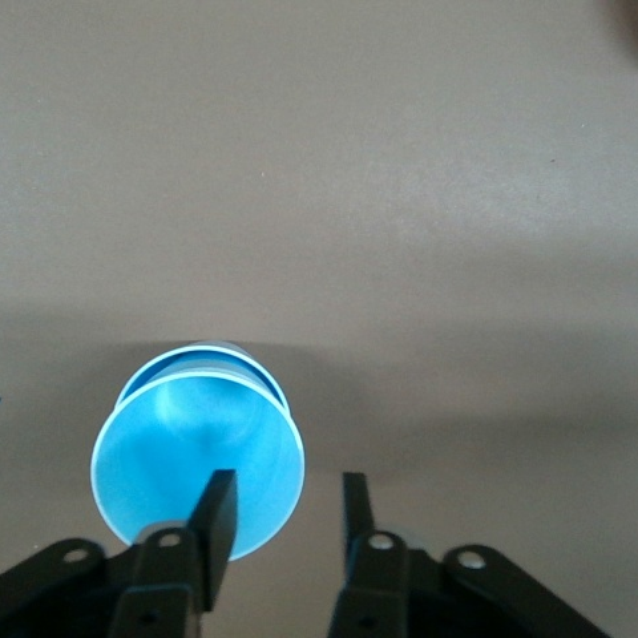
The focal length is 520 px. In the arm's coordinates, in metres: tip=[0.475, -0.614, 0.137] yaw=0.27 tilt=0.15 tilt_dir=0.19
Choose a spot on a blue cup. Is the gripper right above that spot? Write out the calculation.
Blue cup: at (202, 411)
Spot straight below the gripper: (274, 448)
Error right in the image ≈ -0.036 m
Error up in the image ≈ 0.002 m
Image right, in the arm's axes = (cos(yaw), sin(yaw)) = (cos(0.27), sin(0.27)) = (0.964, 0.267)
Image up, in the arm's axes = (-sin(yaw), cos(yaw)) = (-0.267, 0.964)
Move = error right × image right + error up × image up = -0.036 × (0.964, 0.267) + 0.002 × (-0.267, 0.964) = (-0.035, -0.008) m
New position = tip + move = (0.475, -0.614) + (-0.035, -0.008) = (0.440, -0.622) m
Length of the move = √((-0.035)² + (-0.008)²) = 0.036 m
Lined up (within 0.02 m)? 0.036 ≥ 0.02, so no
